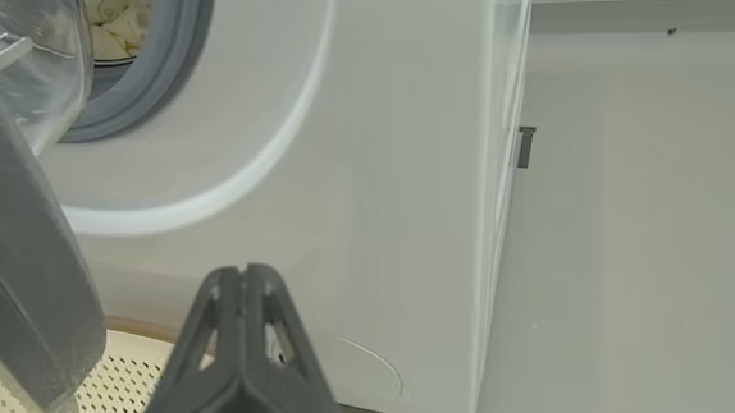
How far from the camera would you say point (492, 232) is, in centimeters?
42.3 cm
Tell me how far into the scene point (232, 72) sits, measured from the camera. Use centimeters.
34.6 cm
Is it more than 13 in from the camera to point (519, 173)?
yep
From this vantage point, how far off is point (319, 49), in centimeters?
30.5 cm
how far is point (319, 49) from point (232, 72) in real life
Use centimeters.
6.5 cm
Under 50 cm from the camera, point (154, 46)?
yep
